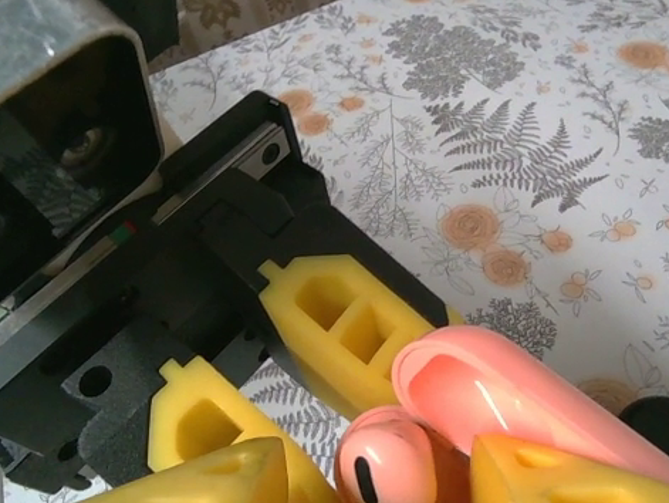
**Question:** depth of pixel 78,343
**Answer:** 11.8 cm

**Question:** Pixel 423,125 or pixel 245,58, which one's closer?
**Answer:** Pixel 423,125

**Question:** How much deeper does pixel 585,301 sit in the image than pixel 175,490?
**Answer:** 24.5 cm

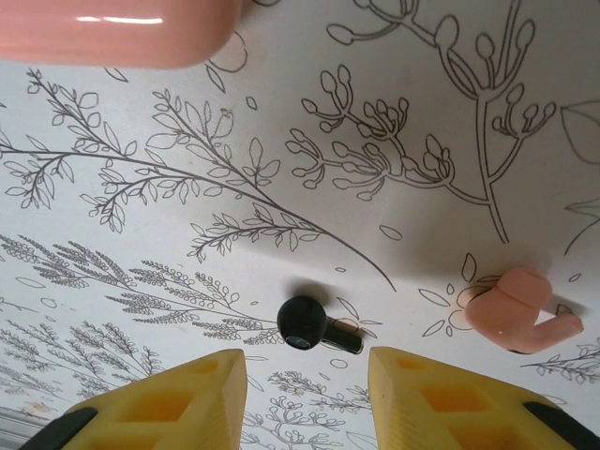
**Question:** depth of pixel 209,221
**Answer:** 10.5 cm

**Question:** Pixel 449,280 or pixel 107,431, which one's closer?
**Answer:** Pixel 107,431

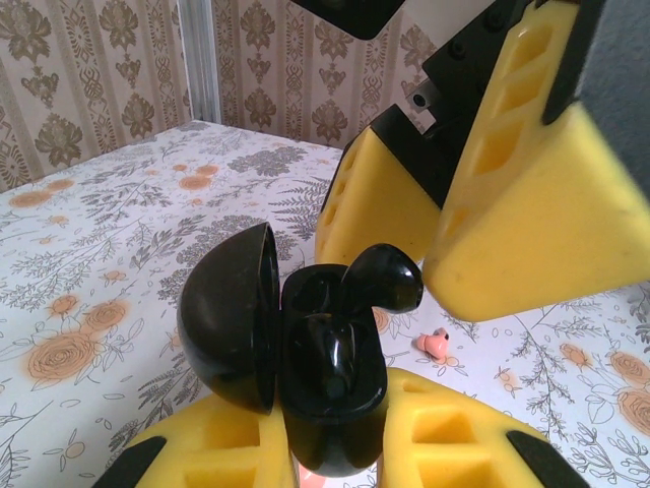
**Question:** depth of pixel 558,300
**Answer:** 7.1 cm

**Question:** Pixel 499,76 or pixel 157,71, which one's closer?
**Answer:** Pixel 499,76

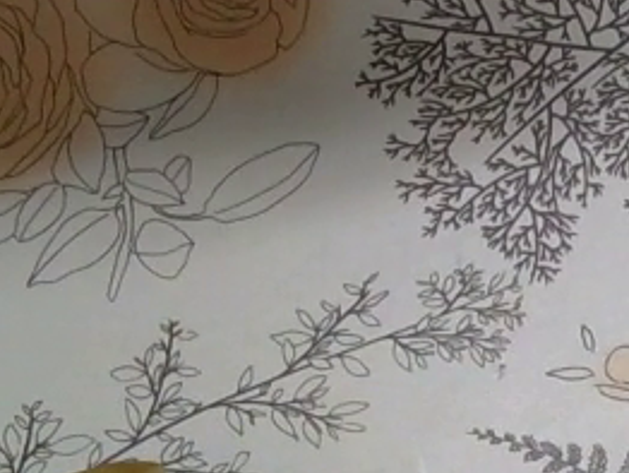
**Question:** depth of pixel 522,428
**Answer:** 15.9 cm

